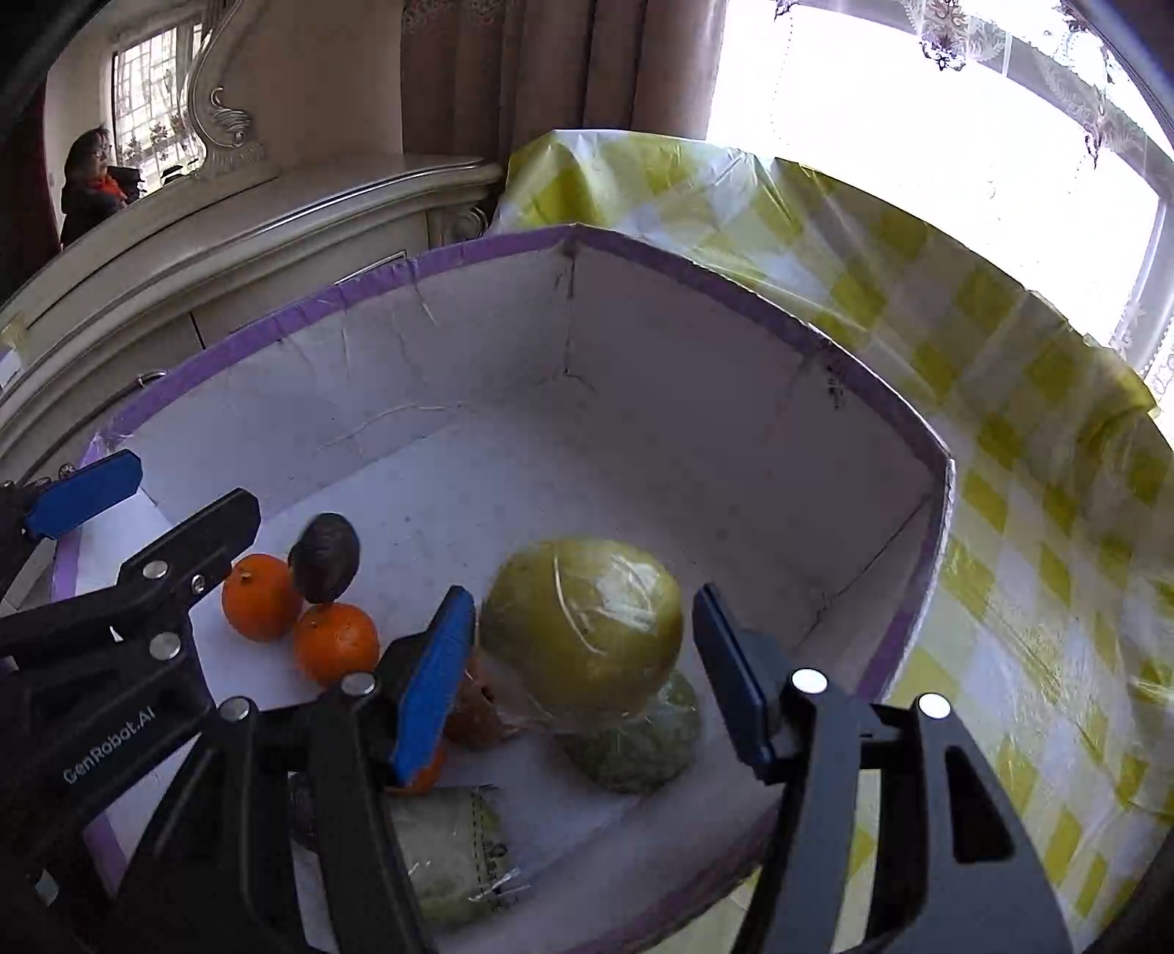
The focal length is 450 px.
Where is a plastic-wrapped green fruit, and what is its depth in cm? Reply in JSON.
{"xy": [580, 624], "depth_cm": 9.9}
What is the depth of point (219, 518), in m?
0.10
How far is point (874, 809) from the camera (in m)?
0.14
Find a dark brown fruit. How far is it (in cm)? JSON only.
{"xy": [323, 558], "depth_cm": 15.3}
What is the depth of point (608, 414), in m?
0.30
